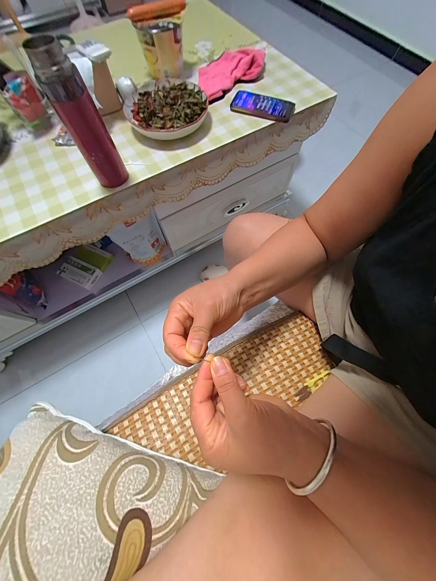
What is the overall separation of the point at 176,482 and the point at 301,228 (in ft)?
1.348

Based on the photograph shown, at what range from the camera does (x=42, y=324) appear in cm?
75.3

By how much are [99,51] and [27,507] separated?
34.65 inches

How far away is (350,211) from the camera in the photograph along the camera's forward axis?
277 millimetres

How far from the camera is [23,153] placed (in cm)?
53.2

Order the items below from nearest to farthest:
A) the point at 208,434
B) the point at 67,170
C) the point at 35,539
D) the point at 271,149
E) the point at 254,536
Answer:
the point at 208,434 → the point at 254,536 → the point at 35,539 → the point at 67,170 → the point at 271,149

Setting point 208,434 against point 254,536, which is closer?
point 208,434

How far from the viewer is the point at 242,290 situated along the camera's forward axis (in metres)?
0.261

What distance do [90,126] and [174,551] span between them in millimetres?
631

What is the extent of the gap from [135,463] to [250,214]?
0.466m

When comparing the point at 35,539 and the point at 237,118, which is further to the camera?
the point at 237,118

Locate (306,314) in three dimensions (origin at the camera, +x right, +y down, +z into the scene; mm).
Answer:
(191, 52, 453)

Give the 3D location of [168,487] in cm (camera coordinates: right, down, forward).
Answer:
(-6.4, 25.8, 27.5)

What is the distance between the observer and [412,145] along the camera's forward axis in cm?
19.8

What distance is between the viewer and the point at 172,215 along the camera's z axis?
0.683 meters

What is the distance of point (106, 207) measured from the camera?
19.67 inches

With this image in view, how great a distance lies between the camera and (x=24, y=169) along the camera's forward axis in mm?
510

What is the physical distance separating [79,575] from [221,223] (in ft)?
2.842

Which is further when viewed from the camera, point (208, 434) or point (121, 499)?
point (121, 499)

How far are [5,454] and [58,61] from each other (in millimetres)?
577

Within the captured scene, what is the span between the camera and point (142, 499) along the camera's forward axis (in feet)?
0.857

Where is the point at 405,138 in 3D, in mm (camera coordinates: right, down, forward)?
(179, -145, 201)

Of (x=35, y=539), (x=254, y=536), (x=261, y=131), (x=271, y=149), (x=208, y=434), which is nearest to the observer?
(x=208, y=434)
